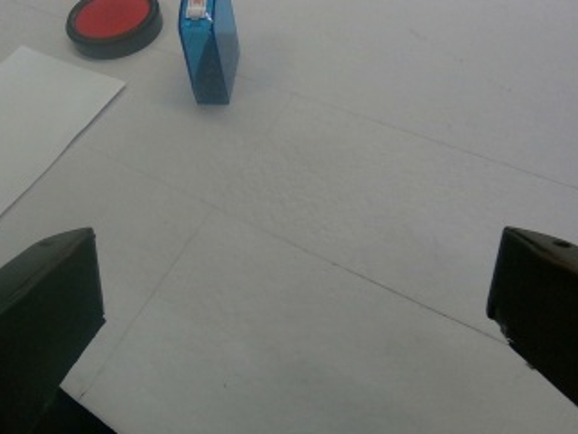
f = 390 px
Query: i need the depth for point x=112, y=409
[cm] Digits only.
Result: 16.0
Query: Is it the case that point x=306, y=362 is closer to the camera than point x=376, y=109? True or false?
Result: True.
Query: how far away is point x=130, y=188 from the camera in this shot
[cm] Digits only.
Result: 21.3
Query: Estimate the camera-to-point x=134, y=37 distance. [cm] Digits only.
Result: 26.3
